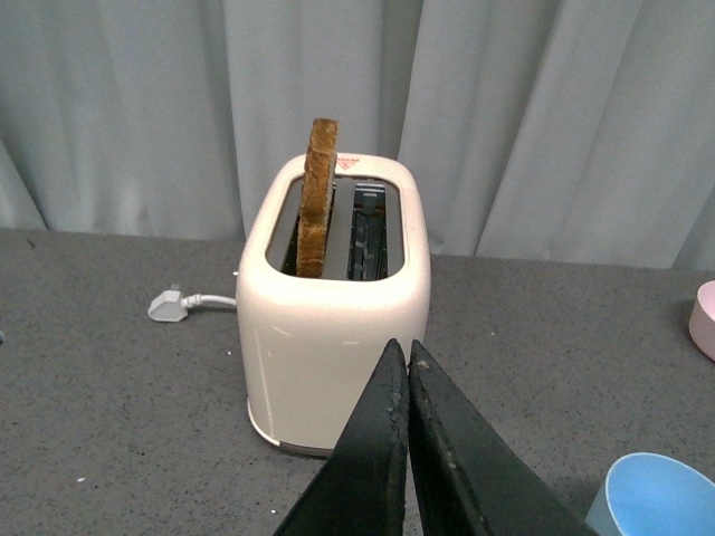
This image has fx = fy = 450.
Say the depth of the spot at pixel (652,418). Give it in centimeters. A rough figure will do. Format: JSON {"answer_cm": 40}
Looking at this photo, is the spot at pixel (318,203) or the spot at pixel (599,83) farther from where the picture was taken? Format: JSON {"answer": "spot at pixel (599,83)"}
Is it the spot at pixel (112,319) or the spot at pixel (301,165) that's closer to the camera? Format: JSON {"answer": "spot at pixel (301,165)"}
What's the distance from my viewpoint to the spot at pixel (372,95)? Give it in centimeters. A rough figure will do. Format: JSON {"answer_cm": 48}
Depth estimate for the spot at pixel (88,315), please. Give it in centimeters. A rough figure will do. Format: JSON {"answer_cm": 47}
